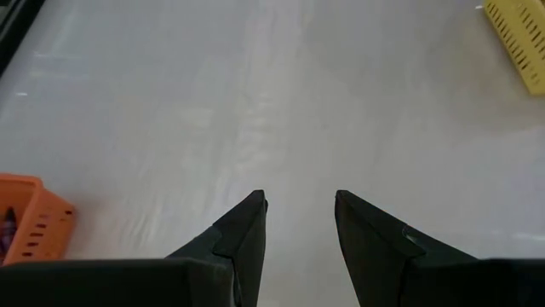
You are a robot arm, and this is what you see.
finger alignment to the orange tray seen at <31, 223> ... left: 196 mm and down: 64 mm
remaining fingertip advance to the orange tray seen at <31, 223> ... 80 mm
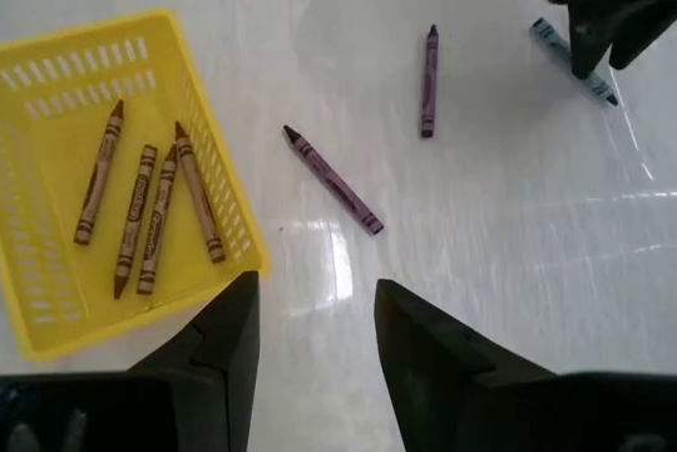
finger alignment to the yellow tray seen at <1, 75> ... left: 158 mm and up: 57 mm
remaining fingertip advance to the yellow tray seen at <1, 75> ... 131 mm
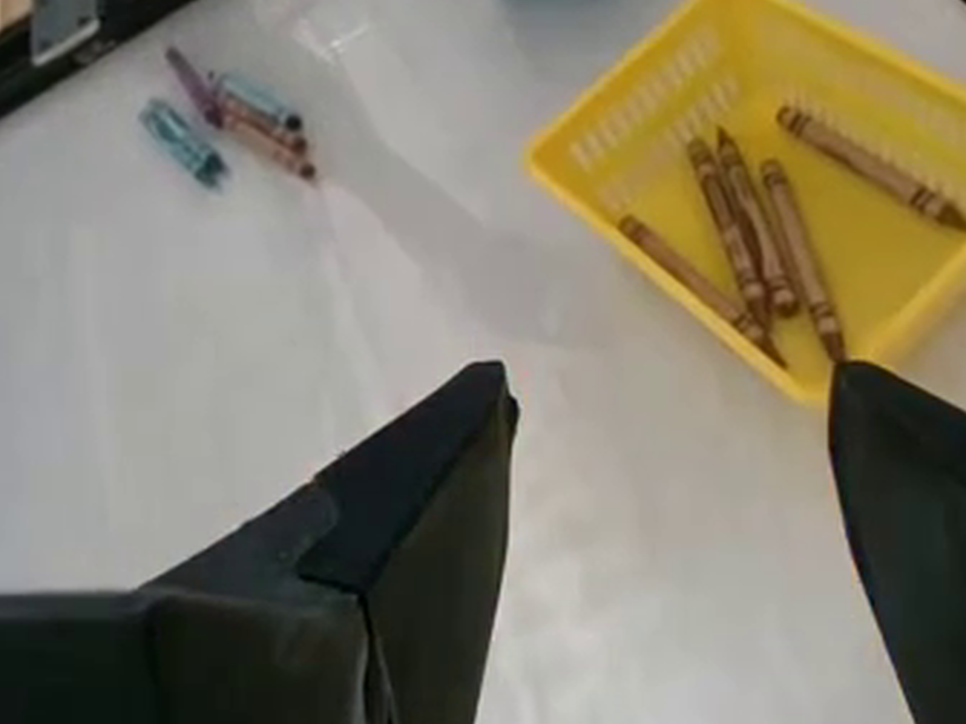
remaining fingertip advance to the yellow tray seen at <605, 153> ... 259 mm
